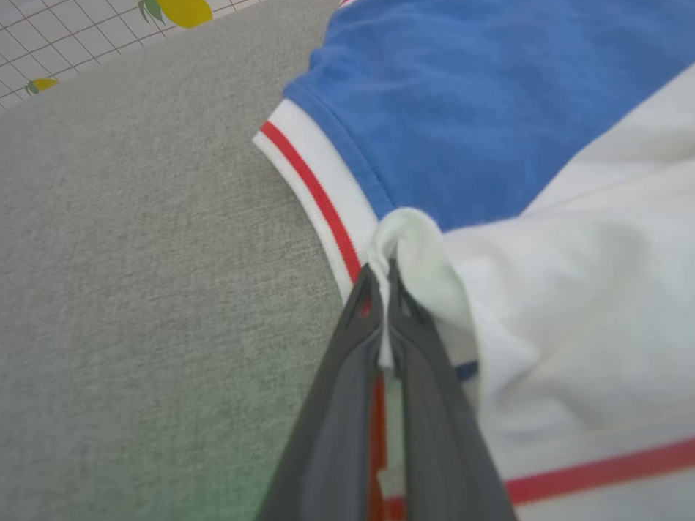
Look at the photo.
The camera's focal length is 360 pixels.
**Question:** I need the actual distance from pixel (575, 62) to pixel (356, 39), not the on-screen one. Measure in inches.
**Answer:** About 3.2 inches

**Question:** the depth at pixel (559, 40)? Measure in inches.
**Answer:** About 4.6 inches

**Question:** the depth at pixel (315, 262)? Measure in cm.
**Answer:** About 10.4 centimeters

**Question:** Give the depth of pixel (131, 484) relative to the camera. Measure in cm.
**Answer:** About 9.3 centimeters

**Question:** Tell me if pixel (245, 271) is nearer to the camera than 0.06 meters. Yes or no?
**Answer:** No

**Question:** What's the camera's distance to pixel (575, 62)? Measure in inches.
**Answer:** About 4.4 inches

